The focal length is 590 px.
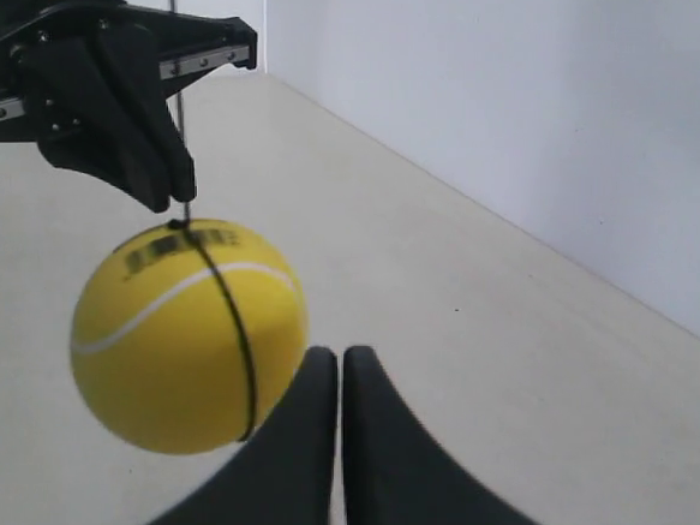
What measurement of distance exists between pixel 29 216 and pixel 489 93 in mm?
436

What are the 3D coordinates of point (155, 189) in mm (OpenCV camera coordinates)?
(-66, -25, 201)

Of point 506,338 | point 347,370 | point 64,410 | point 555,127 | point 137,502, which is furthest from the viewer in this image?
point 555,127

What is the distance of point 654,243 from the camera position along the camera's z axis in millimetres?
450

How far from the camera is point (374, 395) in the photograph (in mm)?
96

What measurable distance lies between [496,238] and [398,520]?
1.666ft

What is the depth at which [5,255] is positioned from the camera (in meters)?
0.48

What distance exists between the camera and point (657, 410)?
380mm

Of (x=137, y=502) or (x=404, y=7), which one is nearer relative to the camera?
(x=137, y=502)

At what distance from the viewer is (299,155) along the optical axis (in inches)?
27.32

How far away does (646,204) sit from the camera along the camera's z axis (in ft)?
1.46

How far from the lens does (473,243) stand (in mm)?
541

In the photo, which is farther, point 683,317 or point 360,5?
point 360,5

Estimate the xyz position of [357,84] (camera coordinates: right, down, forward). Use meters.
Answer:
(0.009, -0.220, 0.723)

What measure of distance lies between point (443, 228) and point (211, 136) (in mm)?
339

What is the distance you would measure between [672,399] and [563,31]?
0.28m

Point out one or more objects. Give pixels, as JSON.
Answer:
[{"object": "ball", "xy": [186, 333]}]

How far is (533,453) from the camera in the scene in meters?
0.34
